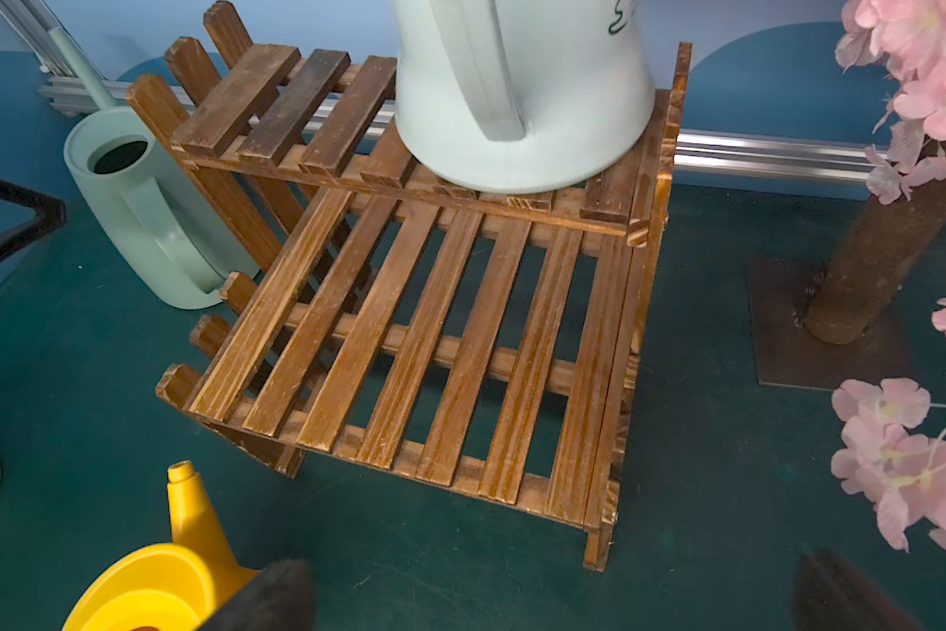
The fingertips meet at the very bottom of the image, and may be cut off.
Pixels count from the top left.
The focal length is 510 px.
Prompt: Must the end effector translate rightward to align with the brown slatted shelf rack at [429, 317]?
Response: no

Prompt: Would a 68 centimeters advance of the TCP along its approach vector fall short of the brown slatted shelf rack at [429, 317]?
Response: no

